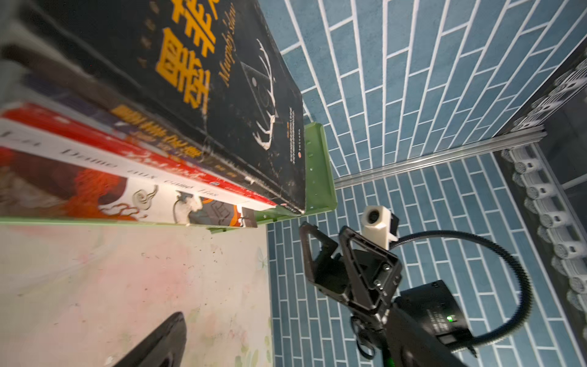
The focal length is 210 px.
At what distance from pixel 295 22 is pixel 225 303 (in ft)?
2.024

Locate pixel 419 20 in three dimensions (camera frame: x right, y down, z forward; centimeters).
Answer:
(20.7, -26.1, 31.7)

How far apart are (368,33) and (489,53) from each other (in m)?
0.246

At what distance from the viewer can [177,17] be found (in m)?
0.096

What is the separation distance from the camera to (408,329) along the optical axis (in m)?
0.077

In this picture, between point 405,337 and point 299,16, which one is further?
point 299,16

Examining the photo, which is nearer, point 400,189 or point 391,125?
point 391,125

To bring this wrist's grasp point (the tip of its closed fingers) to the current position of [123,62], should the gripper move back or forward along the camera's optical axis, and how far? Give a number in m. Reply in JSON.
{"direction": "back", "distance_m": 0.023}

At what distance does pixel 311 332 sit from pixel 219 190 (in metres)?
0.786

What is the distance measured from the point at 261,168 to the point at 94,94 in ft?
0.333

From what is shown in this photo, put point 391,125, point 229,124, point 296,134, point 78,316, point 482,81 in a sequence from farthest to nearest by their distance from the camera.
point 391,125 > point 482,81 > point 78,316 > point 296,134 > point 229,124

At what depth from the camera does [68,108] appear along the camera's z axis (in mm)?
71

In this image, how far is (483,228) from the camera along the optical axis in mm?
640

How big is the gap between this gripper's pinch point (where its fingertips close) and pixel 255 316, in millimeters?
690

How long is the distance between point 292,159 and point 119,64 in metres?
0.164

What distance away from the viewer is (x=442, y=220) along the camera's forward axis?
69.0 centimetres

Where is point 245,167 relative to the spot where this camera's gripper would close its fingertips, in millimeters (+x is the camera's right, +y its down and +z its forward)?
(-27, -72, 45)

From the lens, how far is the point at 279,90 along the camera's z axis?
0.211 metres

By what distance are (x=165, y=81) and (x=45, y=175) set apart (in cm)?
7.1

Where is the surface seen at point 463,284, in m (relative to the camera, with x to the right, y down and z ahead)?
(0.548, 0.240, 0.627)

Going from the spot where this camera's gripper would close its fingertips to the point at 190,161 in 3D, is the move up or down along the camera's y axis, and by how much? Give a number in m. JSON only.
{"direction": "up", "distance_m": 0.072}

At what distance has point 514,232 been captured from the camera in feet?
1.996

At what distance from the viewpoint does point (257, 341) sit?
0.682 meters

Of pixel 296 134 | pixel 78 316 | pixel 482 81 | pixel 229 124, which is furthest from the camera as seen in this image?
pixel 482 81

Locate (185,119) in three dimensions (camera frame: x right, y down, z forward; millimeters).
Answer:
(-46, -35, 94)

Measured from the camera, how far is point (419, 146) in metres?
0.677

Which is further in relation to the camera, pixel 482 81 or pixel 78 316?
pixel 482 81
